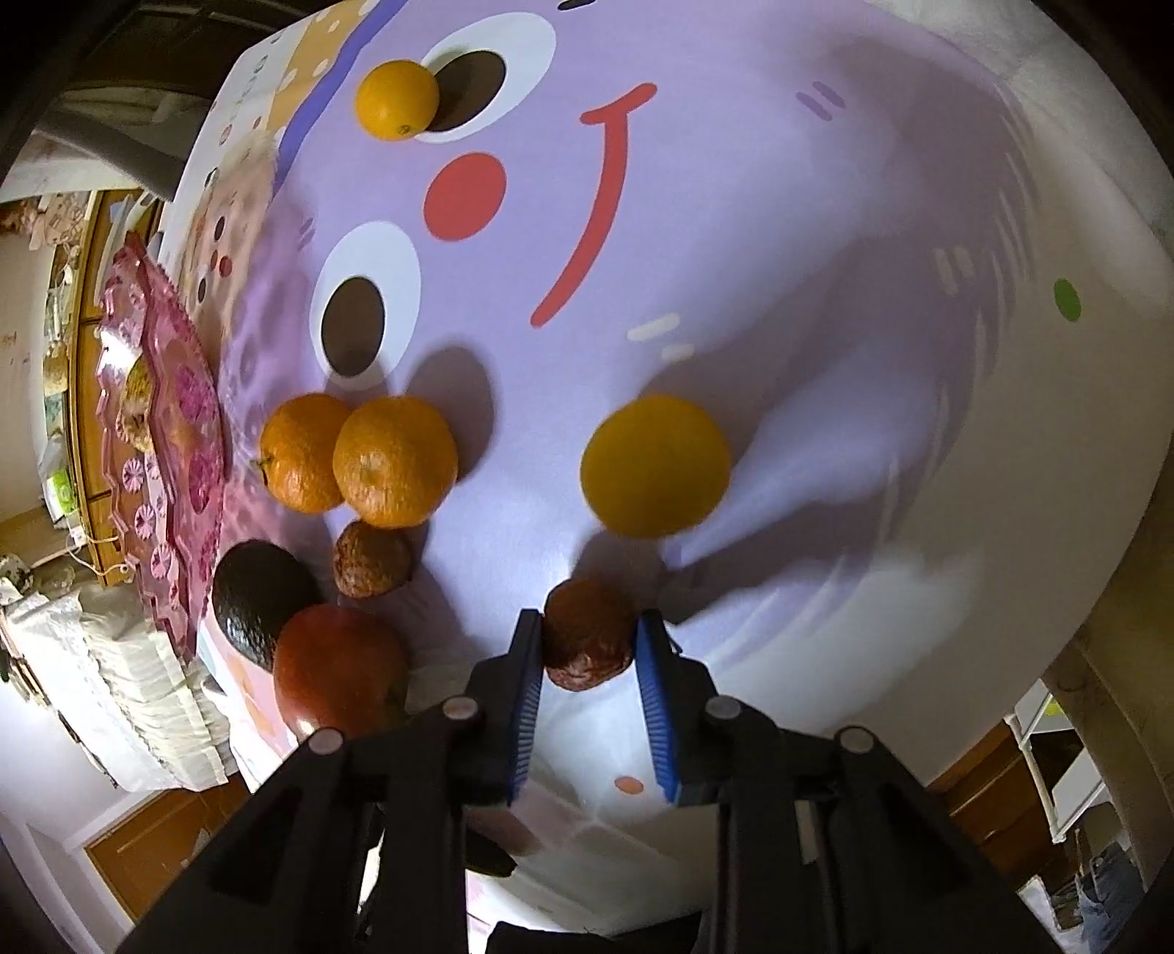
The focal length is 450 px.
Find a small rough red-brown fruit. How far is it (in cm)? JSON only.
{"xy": [587, 646], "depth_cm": 11.3}
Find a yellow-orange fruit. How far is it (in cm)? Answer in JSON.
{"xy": [652, 466], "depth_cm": 9.4}
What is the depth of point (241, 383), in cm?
18.6
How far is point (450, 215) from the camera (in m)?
0.119
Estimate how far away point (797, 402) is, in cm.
10.1
